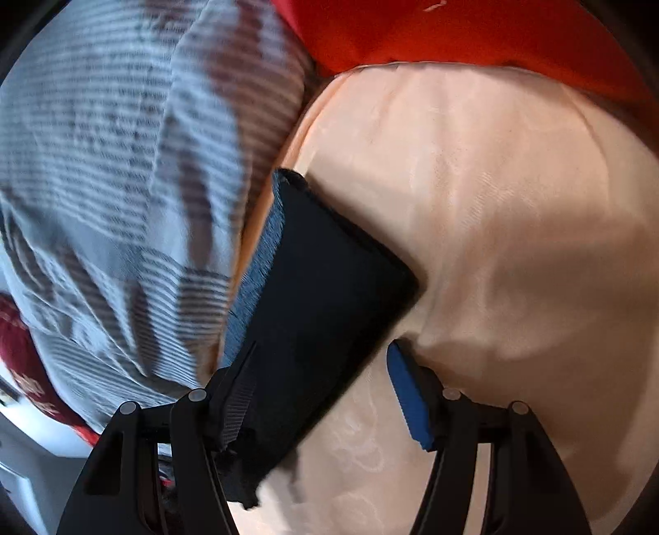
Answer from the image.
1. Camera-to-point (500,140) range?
Approx. 0.080 metres
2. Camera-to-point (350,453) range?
Approx. 0.134 metres
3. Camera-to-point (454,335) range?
Approx. 0.098 metres
